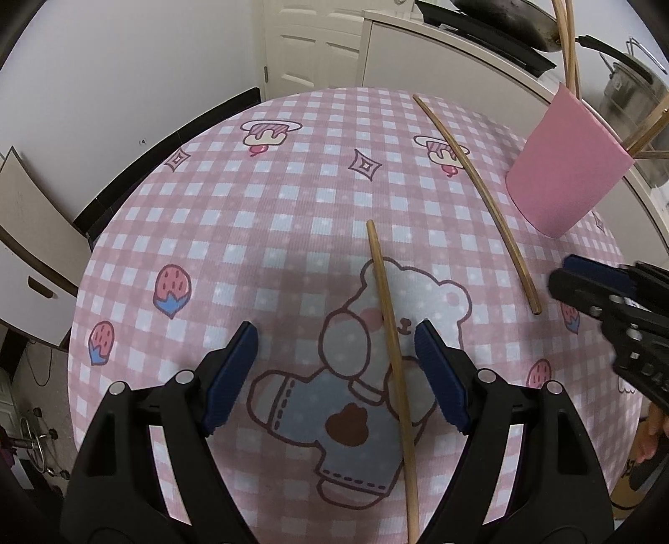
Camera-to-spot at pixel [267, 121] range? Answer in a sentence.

The spot at pixel [267, 121] has a depth from the camera of 20.1 cm.

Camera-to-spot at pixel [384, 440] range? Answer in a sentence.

The spot at pixel [384, 440] has a depth from the camera of 9.9 cm.

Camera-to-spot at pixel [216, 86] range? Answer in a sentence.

The spot at pixel [216, 86] has a depth from the camera of 111.4 cm.

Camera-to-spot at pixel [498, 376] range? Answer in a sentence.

The spot at pixel [498, 376] has a depth from the camera of 6.8 cm.

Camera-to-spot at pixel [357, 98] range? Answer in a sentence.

The spot at pixel [357, 98] has a depth from the camera of 23.0 cm.

